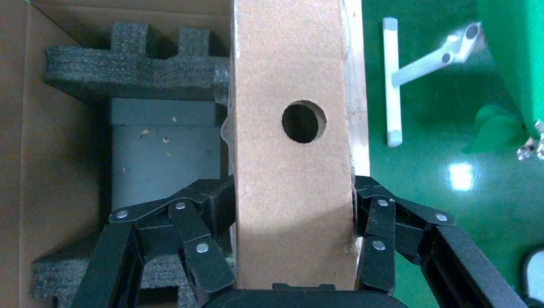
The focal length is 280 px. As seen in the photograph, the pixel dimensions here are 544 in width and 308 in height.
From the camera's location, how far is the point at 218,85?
382mm

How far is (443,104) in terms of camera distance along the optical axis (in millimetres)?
1240

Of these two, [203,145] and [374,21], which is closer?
[203,145]

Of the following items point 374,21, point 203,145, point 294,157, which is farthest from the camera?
point 374,21

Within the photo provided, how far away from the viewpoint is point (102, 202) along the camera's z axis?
46.3 cm

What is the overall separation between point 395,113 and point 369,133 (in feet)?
0.452

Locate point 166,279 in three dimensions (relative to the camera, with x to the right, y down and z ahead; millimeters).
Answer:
(-138, 157, 357)

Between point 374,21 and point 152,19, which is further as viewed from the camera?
point 374,21

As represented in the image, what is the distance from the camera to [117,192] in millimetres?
444

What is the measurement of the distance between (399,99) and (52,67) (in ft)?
3.877

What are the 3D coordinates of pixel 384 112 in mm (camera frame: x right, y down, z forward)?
(467, -188, 1179)

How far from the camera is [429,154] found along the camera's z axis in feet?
4.032

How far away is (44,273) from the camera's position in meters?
0.331

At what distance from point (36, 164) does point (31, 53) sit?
5.15 inches

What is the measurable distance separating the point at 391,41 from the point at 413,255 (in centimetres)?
125.3

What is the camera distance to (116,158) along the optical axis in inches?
17.44

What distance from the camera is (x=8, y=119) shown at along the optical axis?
295 millimetres

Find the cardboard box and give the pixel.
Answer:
[292, 128]
